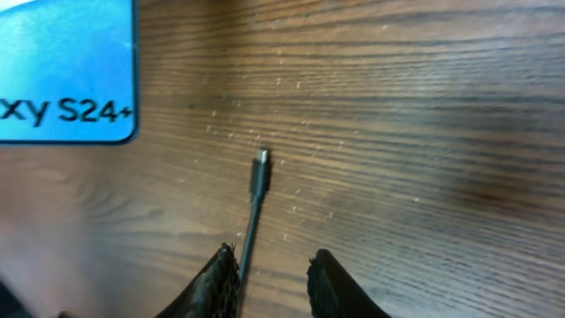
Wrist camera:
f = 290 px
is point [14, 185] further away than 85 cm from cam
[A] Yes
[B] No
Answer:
[B]
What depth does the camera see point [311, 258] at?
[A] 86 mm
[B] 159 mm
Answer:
[B]
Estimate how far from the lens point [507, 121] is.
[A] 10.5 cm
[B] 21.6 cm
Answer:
[A]
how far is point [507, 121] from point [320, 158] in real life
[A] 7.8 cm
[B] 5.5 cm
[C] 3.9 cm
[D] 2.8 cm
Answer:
[A]
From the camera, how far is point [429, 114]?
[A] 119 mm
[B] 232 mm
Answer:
[A]
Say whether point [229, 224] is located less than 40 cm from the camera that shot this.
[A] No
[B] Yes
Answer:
[B]
